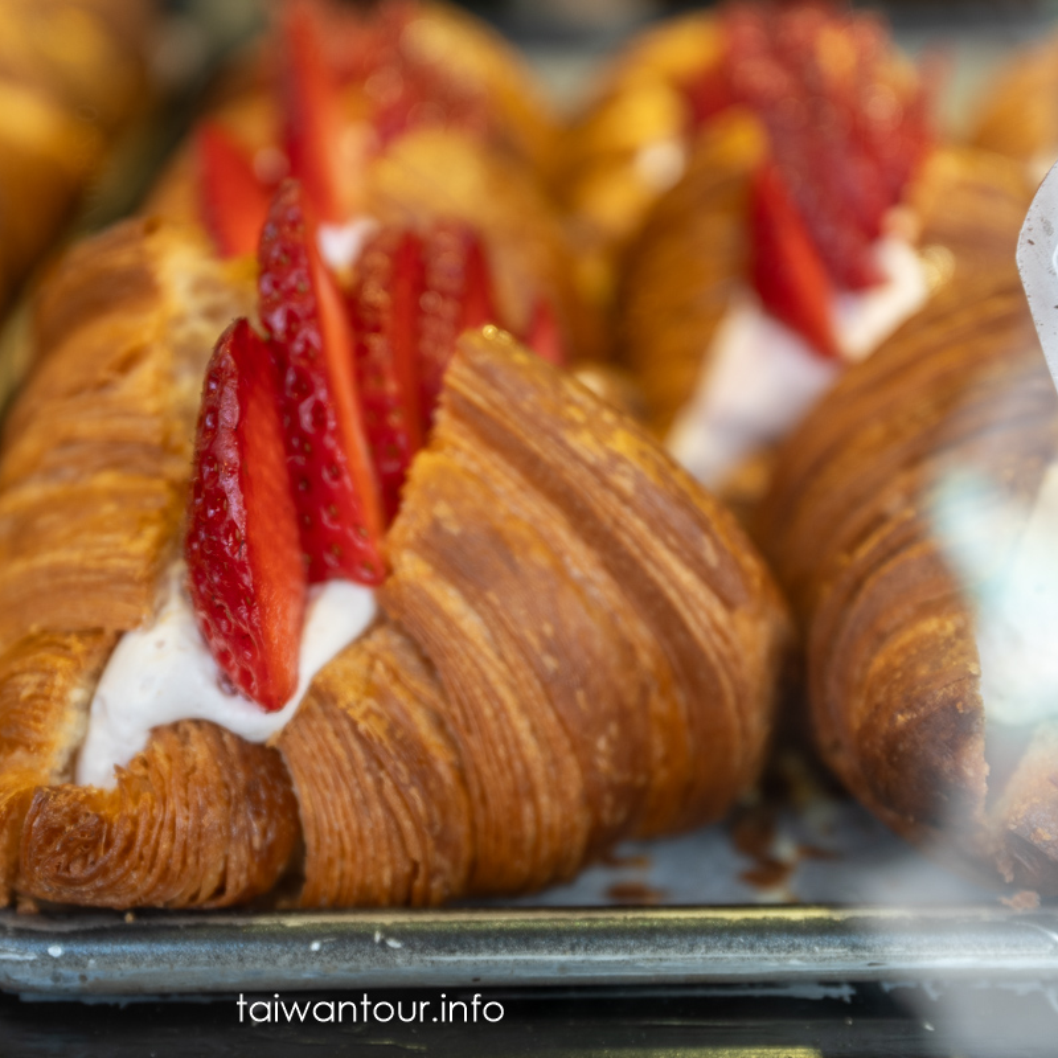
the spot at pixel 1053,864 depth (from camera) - 20.5 cm
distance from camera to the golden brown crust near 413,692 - 21.6 cm
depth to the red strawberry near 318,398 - 21.3 cm
